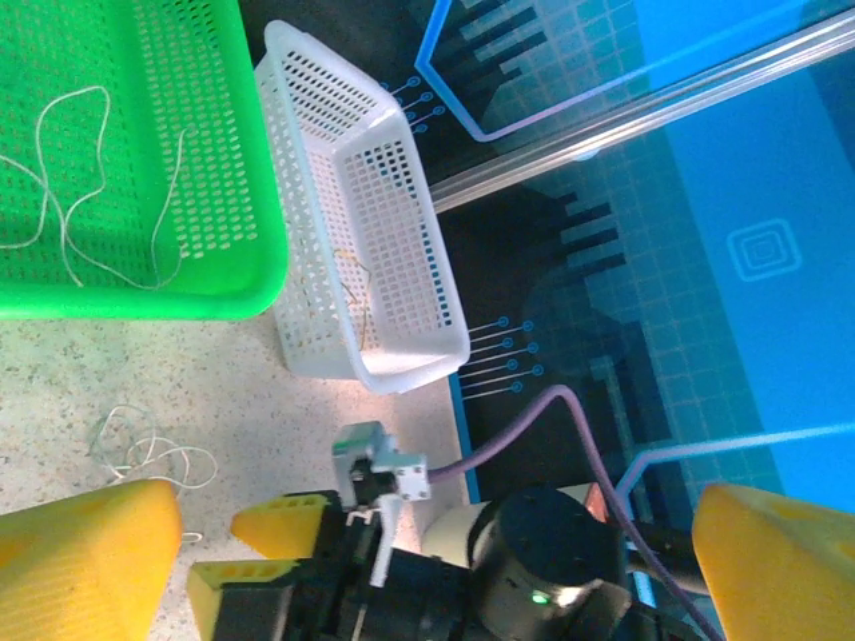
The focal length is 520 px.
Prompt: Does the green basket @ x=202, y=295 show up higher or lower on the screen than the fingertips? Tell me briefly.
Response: In the photo, the green basket @ x=202, y=295 appears higher than the fingertips.

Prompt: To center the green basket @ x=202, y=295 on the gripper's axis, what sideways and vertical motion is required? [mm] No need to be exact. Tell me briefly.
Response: Move 141 millimetres left and 56 millimetres down.

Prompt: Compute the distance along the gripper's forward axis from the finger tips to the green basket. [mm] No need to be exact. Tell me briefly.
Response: Still 215 millimetres.

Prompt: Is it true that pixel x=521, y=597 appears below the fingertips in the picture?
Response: Yes.

